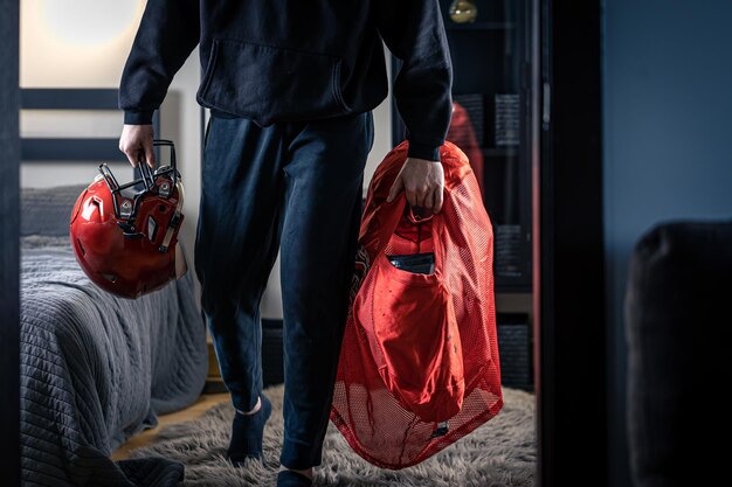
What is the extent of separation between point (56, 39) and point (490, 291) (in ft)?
8.34

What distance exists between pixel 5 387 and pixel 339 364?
32.2 inches

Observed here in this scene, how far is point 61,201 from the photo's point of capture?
9.86 ft

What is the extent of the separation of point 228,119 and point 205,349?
1510 millimetres

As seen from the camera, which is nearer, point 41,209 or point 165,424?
point 165,424

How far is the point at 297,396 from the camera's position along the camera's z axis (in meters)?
1.58

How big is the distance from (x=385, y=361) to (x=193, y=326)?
141cm

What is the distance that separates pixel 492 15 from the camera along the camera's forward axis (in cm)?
351

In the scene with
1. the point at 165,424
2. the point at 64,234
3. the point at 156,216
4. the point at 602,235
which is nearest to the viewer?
the point at 602,235

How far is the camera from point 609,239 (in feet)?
3.47

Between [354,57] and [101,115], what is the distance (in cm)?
224

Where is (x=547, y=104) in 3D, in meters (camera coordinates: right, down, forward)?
(0.24, -0.18, 1.07)

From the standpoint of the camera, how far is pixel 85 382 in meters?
1.71

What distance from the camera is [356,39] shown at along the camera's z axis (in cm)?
153

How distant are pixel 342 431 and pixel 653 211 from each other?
0.97 metres

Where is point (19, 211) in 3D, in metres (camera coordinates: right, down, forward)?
(-0.47, -0.04, 1.11)

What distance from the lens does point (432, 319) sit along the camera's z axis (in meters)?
1.64

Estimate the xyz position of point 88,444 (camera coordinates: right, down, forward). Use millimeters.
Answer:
(-543, 393, 1601)

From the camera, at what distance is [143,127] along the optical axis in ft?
5.42

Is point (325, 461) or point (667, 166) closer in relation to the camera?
point (667, 166)

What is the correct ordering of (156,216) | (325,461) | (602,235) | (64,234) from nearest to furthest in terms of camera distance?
(602,235), (156,216), (325,461), (64,234)

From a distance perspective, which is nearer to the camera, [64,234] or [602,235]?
[602,235]

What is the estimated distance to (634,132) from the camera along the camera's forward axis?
1.05 m
